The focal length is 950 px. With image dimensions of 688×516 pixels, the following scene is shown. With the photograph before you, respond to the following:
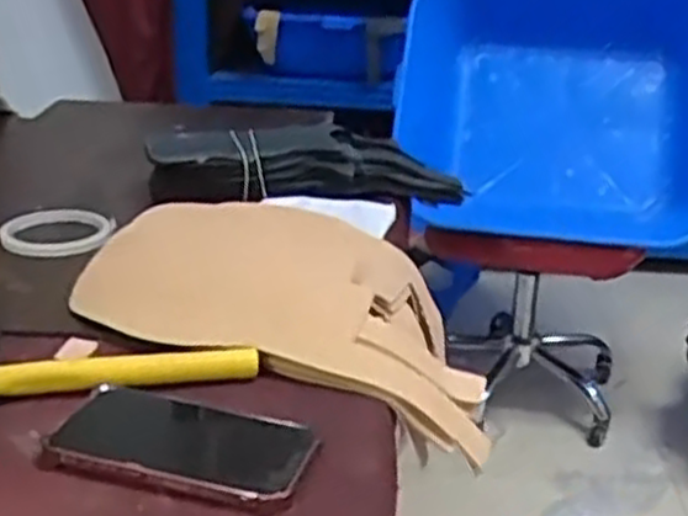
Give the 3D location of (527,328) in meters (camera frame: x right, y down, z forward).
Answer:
(0.364, 0.140, 1.868)

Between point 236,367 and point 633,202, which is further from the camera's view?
point 633,202

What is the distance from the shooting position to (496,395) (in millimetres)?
1837

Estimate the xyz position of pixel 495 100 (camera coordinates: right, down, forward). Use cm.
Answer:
(29.4, -30.8, 182.9)

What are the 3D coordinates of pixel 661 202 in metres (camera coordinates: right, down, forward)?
(0.573, -0.100, 1.677)

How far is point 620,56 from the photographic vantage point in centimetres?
179.2

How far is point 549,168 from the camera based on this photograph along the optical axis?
1775 mm

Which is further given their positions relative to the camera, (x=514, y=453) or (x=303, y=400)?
(x=514, y=453)

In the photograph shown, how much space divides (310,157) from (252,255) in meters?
0.235

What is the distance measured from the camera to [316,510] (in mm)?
528

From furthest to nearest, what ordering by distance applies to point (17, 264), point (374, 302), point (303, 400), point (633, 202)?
point (633, 202), point (17, 264), point (374, 302), point (303, 400)

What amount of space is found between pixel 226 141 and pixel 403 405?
43.7cm

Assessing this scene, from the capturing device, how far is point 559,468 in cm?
168.8

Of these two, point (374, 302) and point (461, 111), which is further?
point (461, 111)

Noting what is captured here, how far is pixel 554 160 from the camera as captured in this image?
5.833ft

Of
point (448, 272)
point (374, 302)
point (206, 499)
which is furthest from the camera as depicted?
point (448, 272)

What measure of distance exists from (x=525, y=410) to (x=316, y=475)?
135.6cm

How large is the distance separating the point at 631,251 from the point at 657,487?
16.50 inches

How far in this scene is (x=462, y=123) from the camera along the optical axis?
5.963 feet

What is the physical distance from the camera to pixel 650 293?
2.340 metres

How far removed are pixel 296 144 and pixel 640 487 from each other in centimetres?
102.8

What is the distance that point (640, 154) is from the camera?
5.673 feet

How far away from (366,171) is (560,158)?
2.934 feet
